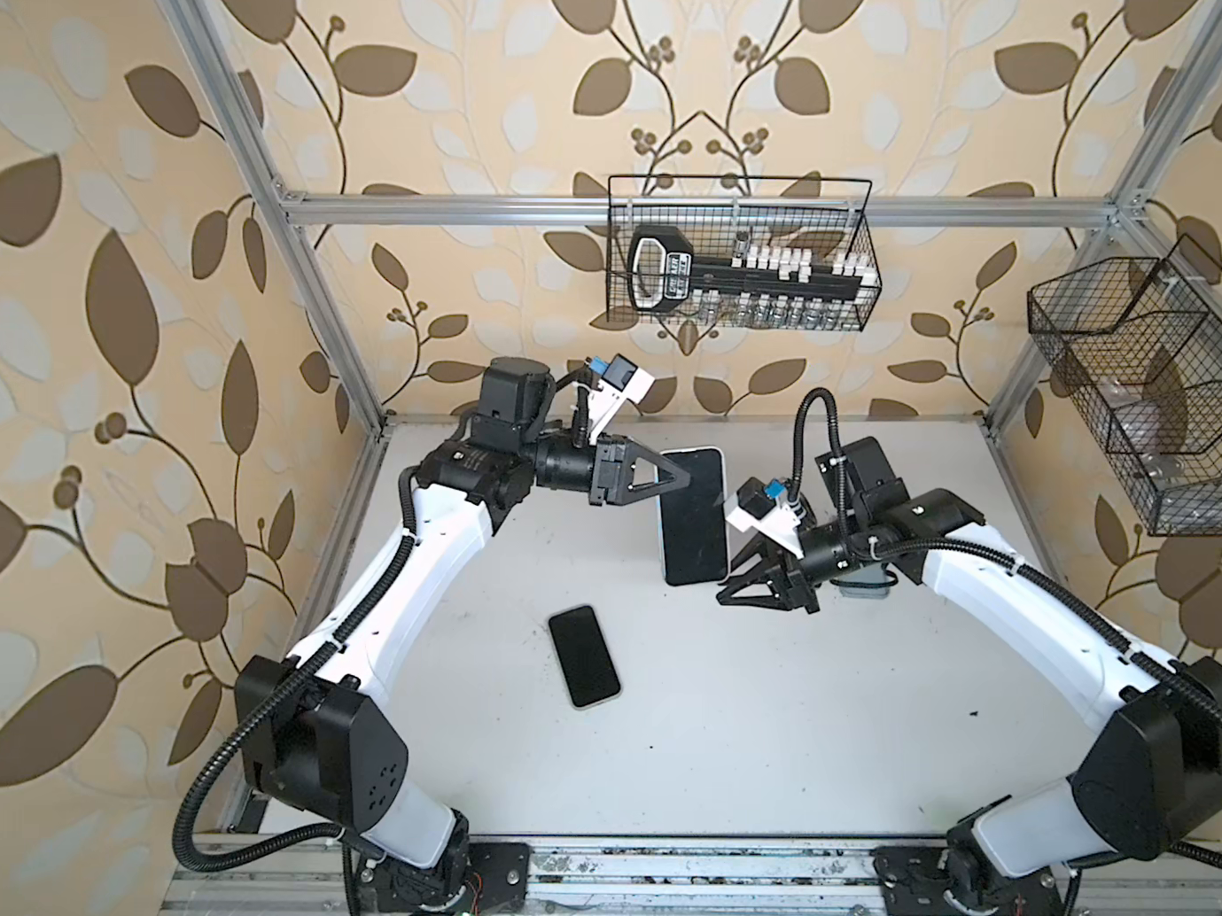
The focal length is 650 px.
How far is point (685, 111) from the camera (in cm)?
85.0
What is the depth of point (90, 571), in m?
0.65
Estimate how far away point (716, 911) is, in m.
0.74
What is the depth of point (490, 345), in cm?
113.4
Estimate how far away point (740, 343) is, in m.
1.13
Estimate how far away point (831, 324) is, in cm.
90.2
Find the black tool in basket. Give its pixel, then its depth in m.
(665, 270), 0.848 m
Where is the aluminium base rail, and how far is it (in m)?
(796, 882), 0.760 m
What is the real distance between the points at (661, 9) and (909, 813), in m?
1.01
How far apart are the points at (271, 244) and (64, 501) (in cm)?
50.4
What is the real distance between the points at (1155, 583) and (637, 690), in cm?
72.0
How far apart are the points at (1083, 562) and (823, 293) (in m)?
0.61
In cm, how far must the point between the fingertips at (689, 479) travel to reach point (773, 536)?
10.2
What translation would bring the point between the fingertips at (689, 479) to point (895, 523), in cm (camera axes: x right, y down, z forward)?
17.8, 4.0, -8.7
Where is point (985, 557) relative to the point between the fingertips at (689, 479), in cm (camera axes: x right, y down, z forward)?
23.1, 6.5, -13.9
